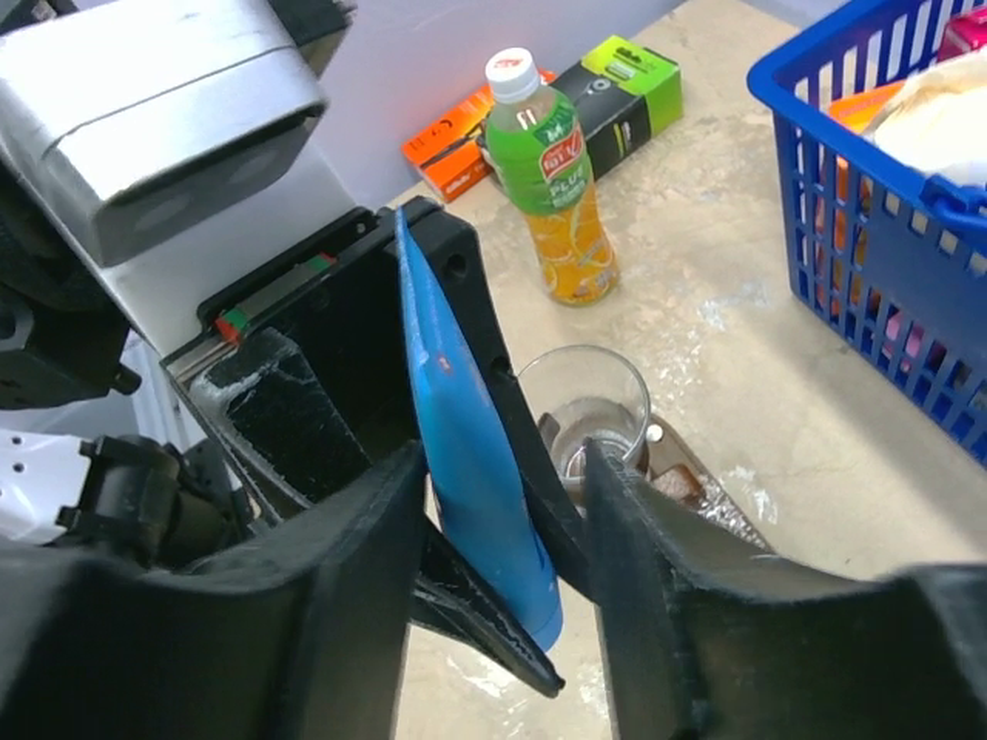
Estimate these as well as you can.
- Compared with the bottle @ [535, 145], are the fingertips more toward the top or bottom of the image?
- bottom
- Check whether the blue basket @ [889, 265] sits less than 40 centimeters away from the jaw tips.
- yes
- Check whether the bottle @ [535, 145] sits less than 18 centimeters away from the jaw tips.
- no
